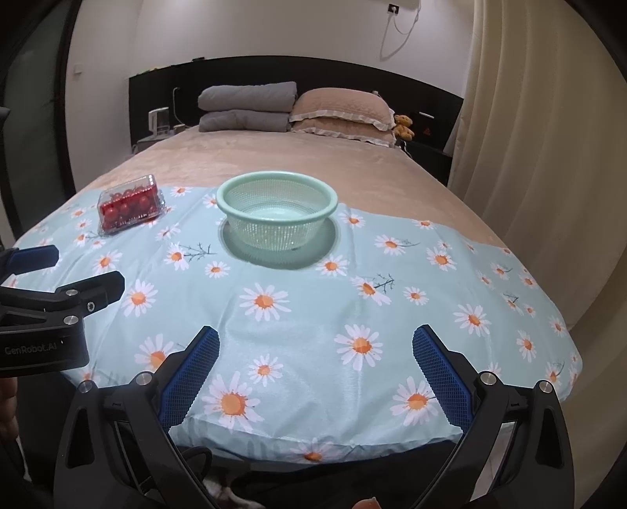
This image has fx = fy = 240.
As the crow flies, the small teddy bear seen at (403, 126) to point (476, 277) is 165.9 cm.
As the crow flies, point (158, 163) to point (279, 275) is 76.8 cm.
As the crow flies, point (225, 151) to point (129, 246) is 66.5 cm.
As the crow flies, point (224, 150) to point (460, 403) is 105.5 cm.
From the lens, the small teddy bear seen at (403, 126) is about 157.6 cm away.
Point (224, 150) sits 88.5 cm from the camera.
